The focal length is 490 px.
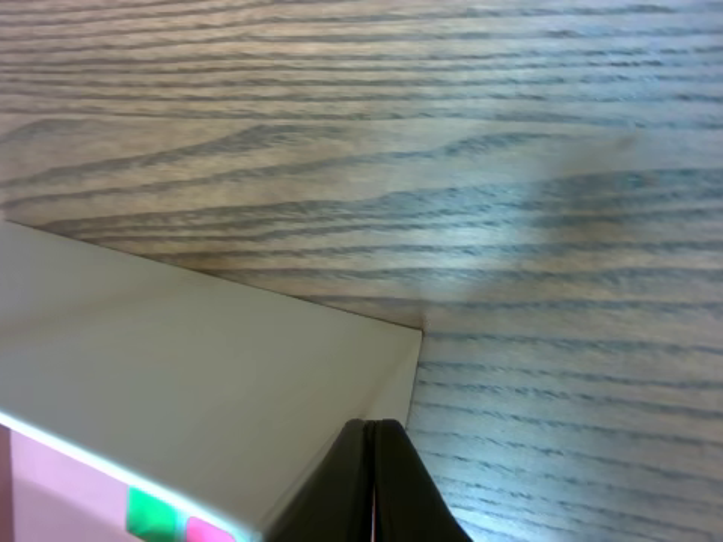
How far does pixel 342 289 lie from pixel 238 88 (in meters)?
0.07

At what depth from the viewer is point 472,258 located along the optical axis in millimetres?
141

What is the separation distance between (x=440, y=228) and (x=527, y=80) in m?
0.05

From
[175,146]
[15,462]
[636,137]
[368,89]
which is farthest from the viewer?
[15,462]

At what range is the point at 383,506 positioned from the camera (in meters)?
0.06

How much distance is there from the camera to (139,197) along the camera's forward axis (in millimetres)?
181

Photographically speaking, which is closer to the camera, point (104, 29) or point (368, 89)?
point (368, 89)

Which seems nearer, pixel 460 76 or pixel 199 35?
pixel 460 76

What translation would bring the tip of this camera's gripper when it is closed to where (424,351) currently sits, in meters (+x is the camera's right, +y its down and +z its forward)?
(0.019, -0.009, 0.057)

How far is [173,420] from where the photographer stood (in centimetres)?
9.2

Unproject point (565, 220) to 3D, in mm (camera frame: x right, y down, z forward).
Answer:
(55, -14, 130)

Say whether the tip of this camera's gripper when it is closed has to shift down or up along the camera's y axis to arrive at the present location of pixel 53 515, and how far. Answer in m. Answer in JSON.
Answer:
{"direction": "down", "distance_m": 0.085}

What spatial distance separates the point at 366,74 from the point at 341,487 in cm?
11.5

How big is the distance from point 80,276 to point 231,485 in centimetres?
11.2

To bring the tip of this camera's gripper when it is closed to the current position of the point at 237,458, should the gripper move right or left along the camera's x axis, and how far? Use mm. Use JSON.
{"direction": "left", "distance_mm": 22}

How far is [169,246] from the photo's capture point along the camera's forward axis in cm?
18.0

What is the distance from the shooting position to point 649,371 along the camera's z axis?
0.425 ft

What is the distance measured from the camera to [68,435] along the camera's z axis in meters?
0.08

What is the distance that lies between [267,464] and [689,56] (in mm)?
129

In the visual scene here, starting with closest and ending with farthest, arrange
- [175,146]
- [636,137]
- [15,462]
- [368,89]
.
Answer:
[636,137] → [368,89] → [175,146] → [15,462]

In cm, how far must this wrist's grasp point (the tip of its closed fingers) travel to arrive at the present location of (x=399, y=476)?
2.7

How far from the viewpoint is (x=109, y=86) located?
0.580 ft

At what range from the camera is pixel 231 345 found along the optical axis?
12.5 centimetres

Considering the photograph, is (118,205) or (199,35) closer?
(199,35)

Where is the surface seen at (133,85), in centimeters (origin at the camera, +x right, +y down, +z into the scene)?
(-8.1, -6.6, 17.3)

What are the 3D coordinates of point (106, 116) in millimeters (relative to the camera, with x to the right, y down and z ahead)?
(-94, -57, 180)

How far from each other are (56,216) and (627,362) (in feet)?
0.70
